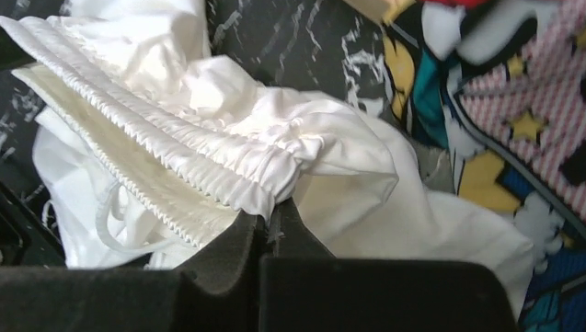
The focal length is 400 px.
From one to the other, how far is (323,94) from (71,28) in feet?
0.620

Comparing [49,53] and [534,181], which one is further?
[49,53]

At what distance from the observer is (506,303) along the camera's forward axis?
33 millimetres

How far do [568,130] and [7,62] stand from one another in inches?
13.44

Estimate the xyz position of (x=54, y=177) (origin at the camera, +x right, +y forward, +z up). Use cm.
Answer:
(-21.3, 35.4, -1.1)

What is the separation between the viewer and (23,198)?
41.5cm

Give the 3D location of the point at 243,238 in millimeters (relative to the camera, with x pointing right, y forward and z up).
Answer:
(-12, 95, -17)

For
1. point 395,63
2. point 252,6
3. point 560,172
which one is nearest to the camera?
point 560,172

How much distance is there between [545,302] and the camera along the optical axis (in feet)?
0.660

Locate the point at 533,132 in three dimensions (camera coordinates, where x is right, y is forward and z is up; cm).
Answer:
(11.6, 19.1, 1.6)

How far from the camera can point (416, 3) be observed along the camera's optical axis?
0.212m

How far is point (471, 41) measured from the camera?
19.5 cm

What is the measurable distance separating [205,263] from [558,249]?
7.31 inches

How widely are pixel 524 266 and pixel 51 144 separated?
0.375 metres

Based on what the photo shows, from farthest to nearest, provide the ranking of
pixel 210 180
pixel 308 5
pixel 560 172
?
pixel 308 5 > pixel 560 172 > pixel 210 180

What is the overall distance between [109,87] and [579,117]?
0.781 ft

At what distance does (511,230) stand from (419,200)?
0.157 ft

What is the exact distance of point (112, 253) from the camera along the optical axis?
330 mm

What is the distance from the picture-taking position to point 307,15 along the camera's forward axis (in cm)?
30.6

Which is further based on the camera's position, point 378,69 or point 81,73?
point 378,69

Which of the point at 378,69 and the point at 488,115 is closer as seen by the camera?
the point at 488,115

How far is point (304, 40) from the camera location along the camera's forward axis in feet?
1.001

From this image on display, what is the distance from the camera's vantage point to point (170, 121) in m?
0.183
